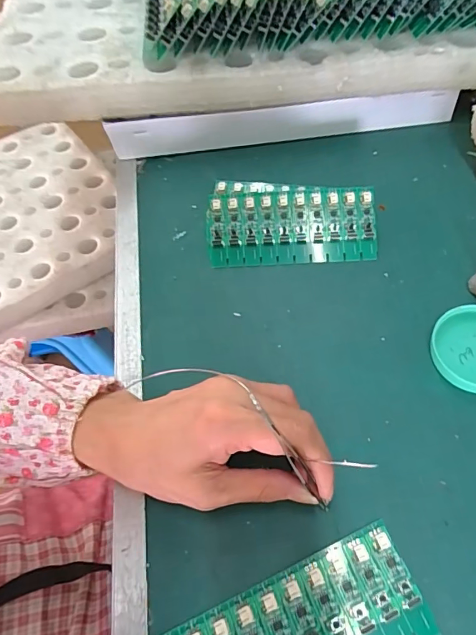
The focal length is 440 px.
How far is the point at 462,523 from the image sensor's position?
0.232 meters

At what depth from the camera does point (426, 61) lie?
1.289ft

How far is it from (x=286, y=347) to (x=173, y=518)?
0.138 meters

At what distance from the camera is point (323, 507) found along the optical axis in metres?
0.253

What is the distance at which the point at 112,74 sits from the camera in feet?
1.395

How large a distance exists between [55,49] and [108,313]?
307 millimetres

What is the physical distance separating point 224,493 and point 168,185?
0.313 meters

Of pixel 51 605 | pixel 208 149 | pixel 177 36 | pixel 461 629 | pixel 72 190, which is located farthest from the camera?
pixel 72 190

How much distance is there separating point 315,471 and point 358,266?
0.193 metres

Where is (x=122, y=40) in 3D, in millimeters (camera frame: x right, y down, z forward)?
(-101, -262, 461)

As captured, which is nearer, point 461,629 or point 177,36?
point 461,629

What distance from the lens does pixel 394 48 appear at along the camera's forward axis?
0.410 metres

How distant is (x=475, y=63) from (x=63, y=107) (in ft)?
1.241

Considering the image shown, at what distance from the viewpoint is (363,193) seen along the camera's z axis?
36.3 centimetres

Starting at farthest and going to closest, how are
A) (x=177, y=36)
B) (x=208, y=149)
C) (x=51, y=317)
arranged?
1. (x=51, y=317)
2. (x=208, y=149)
3. (x=177, y=36)

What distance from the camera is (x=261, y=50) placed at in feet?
1.407

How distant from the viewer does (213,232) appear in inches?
15.08

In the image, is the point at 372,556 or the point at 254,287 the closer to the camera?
the point at 372,556

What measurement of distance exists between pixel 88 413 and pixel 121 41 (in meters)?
0.373

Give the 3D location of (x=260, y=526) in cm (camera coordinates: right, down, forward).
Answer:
(1.6, 12.8, 25.6)

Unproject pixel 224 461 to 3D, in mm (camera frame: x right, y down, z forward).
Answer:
(-4, 82, 242)

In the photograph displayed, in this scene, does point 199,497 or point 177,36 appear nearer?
point 199,497

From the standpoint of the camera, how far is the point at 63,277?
2.141ft
